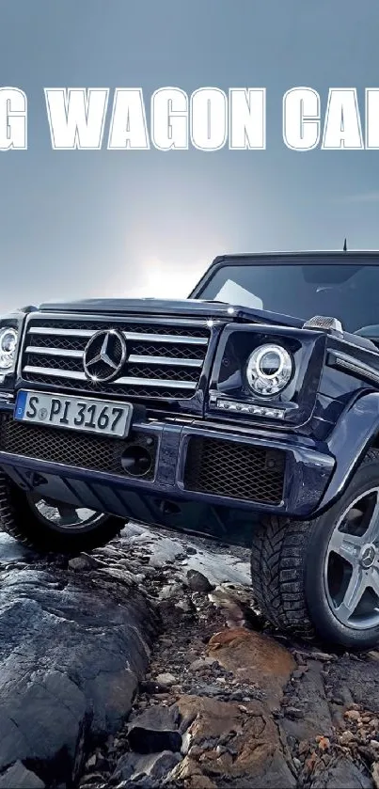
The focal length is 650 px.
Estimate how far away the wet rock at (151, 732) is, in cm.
186.2
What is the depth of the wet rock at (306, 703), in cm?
205.1
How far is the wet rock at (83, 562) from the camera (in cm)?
314.3
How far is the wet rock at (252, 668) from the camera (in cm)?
234.2
